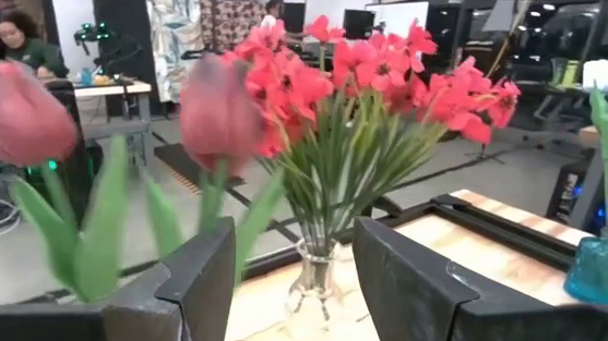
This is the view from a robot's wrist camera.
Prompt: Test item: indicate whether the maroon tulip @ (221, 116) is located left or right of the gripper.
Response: left

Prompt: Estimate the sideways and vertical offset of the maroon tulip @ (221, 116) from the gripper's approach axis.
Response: 2.8 centimeters left; 2.7 centimeters up

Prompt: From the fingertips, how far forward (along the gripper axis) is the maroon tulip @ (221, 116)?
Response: 5.3 centimeters

